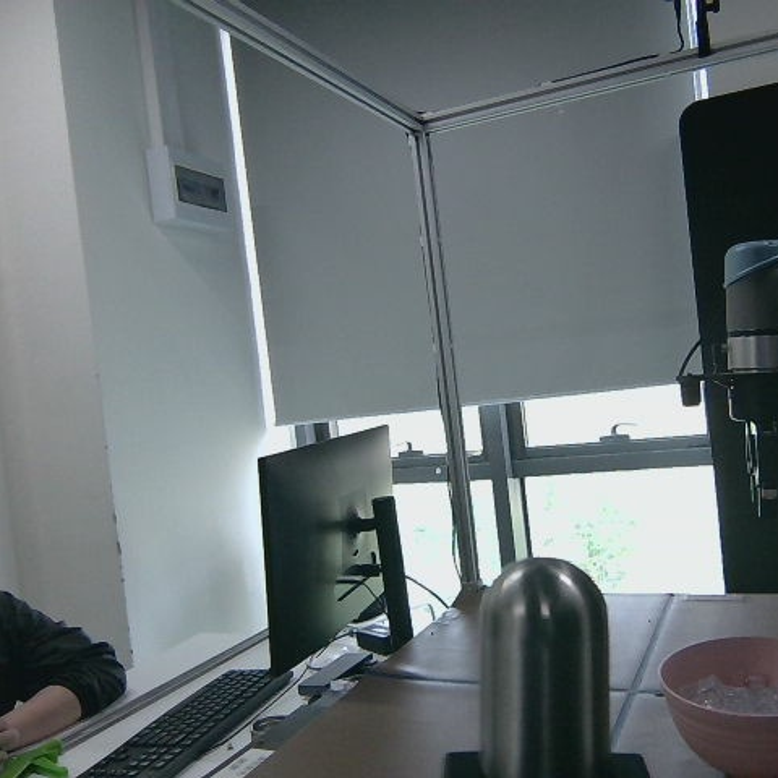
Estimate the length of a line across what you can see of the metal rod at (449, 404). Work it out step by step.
True size ≈ 89.0 cm
Endpoints: (419, 133), (470, 585)
Apparent size = √((470 - 419)² + (585 - 133)²) = 455 px
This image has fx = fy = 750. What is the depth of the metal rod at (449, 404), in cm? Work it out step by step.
Distance = focal length × true size / apparent size = 750 × 89.0 / 455 = 146.7 cm
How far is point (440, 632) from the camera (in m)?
1.29
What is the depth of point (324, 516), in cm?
124.6
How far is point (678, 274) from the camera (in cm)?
250.3
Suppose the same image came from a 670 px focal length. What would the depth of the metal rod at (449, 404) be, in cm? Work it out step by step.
Distance = focal length × true size / apparent size = 670 × 89.0 / 455 = 131.1 cm
